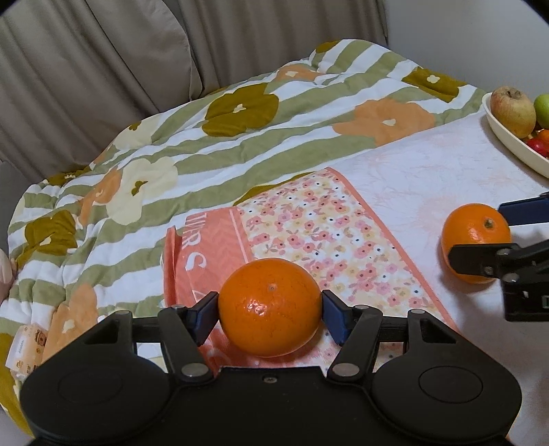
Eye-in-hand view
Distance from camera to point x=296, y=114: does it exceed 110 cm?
No
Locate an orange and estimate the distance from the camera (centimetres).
x=270, y=306, 12.4 cm
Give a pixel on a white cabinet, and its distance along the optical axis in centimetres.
I don't see a white cabinet.
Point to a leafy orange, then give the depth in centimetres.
There isn't a leafy orange in this view.
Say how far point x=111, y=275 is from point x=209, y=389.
Approximately 60.5 cm.
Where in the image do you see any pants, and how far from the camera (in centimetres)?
I'd need a view that shows the pants, and this one doesn't.
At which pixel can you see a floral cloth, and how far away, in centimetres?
x=329, y=233, 20.8 cm
